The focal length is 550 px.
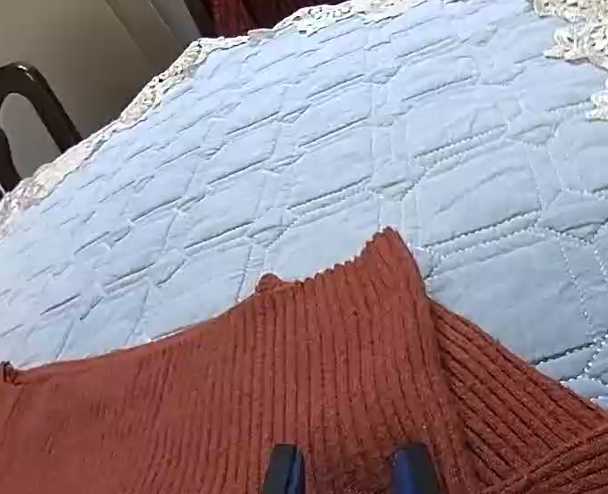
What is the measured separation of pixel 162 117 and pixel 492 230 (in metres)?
0.397

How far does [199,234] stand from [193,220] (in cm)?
1.9

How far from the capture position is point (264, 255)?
24.3cm

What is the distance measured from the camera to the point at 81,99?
120.3 centimetres

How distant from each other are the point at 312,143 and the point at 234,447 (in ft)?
0.638

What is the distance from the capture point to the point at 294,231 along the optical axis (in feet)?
0.804

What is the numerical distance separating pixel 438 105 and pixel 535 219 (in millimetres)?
111

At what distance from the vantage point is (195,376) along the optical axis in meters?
0.187

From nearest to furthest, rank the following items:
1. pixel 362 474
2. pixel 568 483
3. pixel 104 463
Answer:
pixel 568 483, pixel 362 474, pixel 104 463

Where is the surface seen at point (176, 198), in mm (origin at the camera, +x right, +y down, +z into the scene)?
(-81, -32, 345)

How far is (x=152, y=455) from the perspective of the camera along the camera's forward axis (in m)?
0.166

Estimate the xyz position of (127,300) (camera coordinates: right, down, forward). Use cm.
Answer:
(-9.3, 2.6, 27.9)

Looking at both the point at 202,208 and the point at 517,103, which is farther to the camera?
the point at 202,208

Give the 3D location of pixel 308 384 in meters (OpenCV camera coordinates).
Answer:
(0.001, 0.038, 0.151)

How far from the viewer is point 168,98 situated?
0.547 metres

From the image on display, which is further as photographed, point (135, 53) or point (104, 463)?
point (135, 53)

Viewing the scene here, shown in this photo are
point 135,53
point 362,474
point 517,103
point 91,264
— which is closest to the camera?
point 362,474

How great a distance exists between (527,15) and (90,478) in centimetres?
33.4

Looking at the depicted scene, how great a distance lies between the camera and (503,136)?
0.221 metres

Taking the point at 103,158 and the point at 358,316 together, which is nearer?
the point at 358,316

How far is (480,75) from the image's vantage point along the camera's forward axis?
271 millimetres

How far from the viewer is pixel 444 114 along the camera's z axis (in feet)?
0.845

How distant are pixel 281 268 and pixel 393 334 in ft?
0.294
